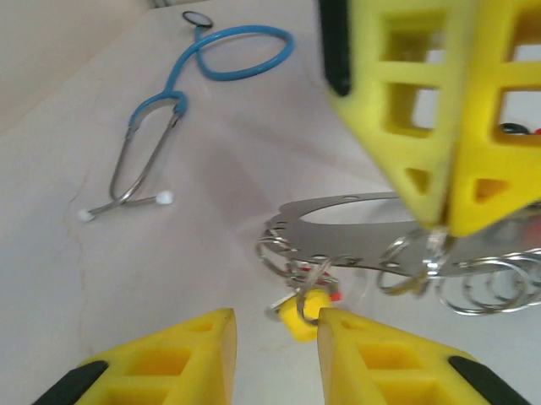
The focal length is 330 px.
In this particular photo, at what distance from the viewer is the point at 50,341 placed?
0.715 ft

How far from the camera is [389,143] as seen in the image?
0.064 meters

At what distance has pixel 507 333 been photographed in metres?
0.155

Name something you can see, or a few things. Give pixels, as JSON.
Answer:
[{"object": "keyring", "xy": [311, 285]}]

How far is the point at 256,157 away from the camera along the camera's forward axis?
281 millimetres

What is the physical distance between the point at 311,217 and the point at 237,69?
0.800 ft

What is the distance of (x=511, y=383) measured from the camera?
143mm

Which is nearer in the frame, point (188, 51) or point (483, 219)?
point (483, 219)

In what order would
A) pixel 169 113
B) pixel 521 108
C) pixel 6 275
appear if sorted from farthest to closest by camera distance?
pixel 169 113
pixel 6 275
pixel 521 108

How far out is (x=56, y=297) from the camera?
0.241 metres

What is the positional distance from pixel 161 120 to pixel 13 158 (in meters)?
0.196

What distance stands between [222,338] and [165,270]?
0.541ft

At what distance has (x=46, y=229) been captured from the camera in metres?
0.293

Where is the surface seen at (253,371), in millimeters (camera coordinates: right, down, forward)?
(-9, 89, 174)

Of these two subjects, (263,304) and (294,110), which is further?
(294,110)

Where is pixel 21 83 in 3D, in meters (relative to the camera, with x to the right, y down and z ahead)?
(-0.375, -0.179, 0.494)

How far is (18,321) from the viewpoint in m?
0.235

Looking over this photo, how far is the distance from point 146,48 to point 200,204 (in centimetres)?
37.4
